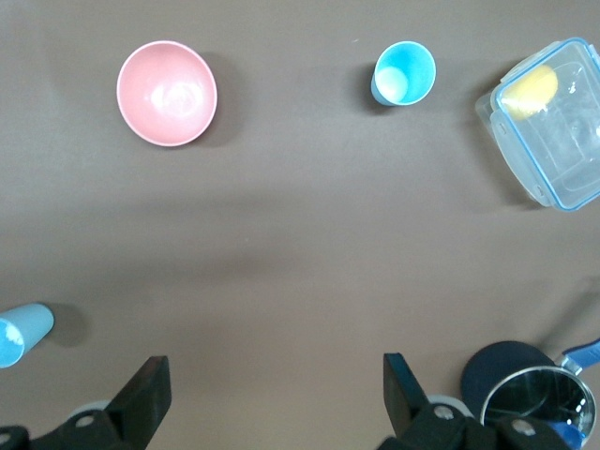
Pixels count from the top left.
Would a ruler show the pink bowl as wider than 63 millimetres?
yep

the depth at the sky-blue cup near (403, 80)?
521 millimetres

Estimate the camera's range to the pink bowl.
512 millimetres

